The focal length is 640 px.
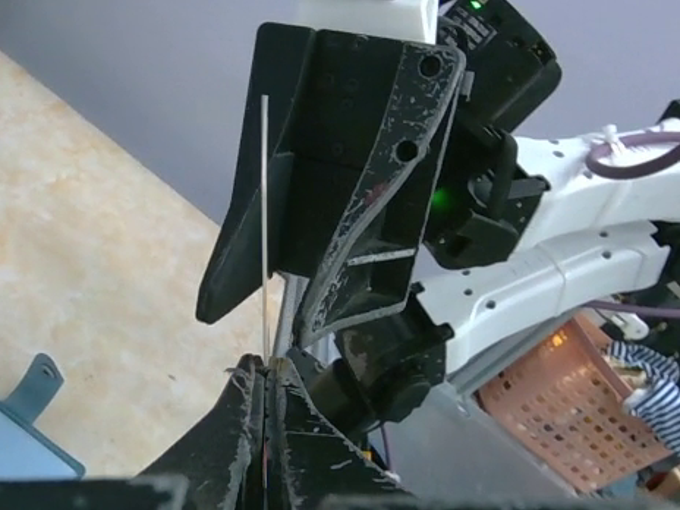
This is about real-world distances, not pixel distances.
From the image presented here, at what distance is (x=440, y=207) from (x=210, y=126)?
0.457 m

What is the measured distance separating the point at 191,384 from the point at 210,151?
36.1 cm

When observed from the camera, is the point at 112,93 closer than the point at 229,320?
No

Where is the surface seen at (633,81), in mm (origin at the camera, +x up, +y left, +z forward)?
(187, -314, 734)

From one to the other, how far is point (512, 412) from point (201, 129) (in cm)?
56.8

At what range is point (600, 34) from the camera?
28.09 inches

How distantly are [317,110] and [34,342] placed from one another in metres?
0.274

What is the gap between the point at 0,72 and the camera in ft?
2.009

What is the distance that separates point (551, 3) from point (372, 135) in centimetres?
55.6

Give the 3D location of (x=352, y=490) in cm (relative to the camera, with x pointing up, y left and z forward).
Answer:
(-2.7, -0.1, 7.3)

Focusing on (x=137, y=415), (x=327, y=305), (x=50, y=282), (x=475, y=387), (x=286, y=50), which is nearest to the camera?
(x=327, y=305)

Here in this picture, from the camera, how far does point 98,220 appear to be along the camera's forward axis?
554 millimetres

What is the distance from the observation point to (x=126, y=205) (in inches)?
24.00

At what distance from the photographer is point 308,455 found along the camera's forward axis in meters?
0.085

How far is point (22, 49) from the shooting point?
69.6cm

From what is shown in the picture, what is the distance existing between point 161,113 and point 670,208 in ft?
1.755

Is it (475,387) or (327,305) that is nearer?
(327,305)

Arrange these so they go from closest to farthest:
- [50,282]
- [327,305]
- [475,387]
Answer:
[327,305], [50,282], [475,387]

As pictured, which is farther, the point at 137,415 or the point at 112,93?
the point at 112,93

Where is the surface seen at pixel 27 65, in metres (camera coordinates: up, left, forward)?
(0.221, 0.363, 0.704)

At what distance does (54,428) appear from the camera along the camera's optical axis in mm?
360

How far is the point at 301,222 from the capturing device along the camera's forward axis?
0.760ft

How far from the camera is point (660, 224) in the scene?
51.4 centimetres
